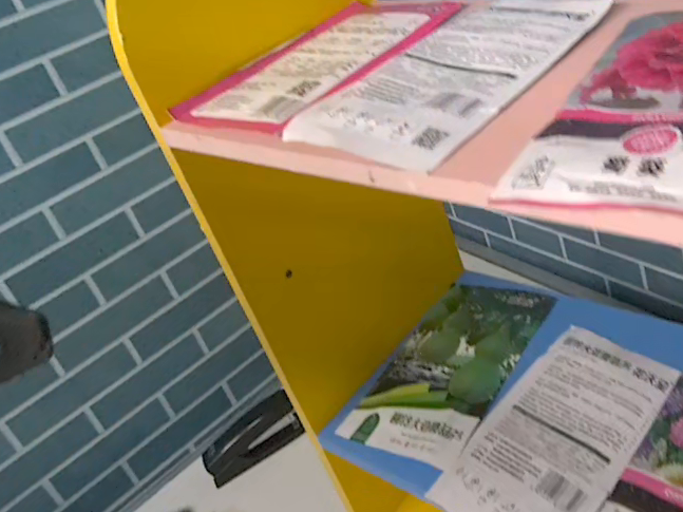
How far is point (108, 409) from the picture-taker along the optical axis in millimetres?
918

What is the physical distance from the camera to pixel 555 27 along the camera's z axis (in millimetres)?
394

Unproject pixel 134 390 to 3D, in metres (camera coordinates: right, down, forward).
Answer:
(-0.217, 0.131, 0.928)

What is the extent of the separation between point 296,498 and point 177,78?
17.68 inches

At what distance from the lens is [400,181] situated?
1.122 ft

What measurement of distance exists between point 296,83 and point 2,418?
56.0cm

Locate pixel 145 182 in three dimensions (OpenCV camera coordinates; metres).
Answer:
(-0.201, -0.082, 0.855)

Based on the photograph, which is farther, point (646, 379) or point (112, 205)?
point (112, 205)

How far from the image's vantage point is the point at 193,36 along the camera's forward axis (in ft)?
1.600

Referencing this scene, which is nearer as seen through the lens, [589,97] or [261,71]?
[589,97]

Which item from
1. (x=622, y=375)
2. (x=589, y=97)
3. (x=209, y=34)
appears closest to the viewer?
(x=589, y=97)

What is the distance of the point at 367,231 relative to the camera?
0.622m

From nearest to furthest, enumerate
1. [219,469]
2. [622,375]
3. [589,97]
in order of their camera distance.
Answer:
[589,97], [622,375], [219,469]

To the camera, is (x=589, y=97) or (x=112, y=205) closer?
(x=589, y=97)

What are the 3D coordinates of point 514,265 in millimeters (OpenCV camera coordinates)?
(242, 13, 973)

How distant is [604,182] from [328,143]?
15.7cm

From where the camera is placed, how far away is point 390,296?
65.4cm

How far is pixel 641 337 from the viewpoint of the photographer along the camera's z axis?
1.800ft

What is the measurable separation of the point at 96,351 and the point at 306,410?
354 millimetres

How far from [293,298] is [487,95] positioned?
269 millimetres

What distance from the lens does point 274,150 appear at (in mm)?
407

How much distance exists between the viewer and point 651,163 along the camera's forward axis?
25.9cm

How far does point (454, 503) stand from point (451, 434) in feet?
0.178
